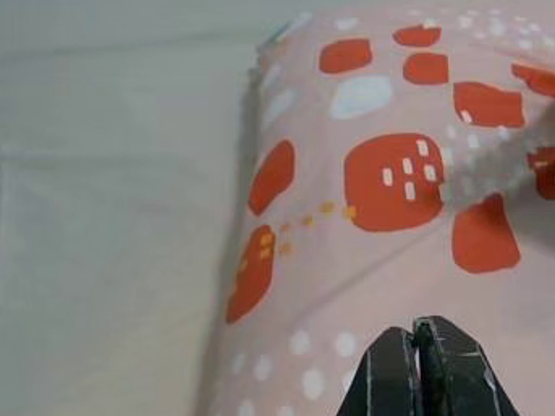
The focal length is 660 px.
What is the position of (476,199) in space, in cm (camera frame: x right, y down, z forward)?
(11.7, -0.5, 37.6)

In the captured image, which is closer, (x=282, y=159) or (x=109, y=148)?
(x=282, y=159)

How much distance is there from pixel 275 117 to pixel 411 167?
0.145 m

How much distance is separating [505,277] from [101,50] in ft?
2.293

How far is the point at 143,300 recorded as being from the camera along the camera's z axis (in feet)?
1.829

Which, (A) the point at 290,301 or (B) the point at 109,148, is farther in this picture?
(B) the point at 109,148

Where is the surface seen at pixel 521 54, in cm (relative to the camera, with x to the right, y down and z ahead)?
(19.7, -12.4, 52.1)

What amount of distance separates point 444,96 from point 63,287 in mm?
354

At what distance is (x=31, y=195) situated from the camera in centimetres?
69.6

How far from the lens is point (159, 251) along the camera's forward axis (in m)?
0.599

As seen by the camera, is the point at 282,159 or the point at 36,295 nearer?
the point at 282,159

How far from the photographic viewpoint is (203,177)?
26.51 inches

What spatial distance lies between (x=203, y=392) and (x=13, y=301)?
0.203 metres

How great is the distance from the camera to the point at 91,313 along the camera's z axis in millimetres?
557

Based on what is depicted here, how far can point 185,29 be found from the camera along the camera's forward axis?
0.906m

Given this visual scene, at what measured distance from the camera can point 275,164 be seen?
46.2cm

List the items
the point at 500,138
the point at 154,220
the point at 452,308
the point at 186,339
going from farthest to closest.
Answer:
the point at 154,220 → the point at 186,339 → the point at 500,138 → the point at 452,308

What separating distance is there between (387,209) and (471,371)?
1.004 ft

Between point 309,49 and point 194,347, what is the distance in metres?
0.266

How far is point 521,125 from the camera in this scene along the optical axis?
0.434m

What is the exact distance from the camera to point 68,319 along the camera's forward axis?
55.6cm

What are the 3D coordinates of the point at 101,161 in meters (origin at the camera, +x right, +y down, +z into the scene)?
(-0.179, -0.046, 0.721)

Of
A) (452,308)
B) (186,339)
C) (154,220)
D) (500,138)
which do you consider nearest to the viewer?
(452,308)
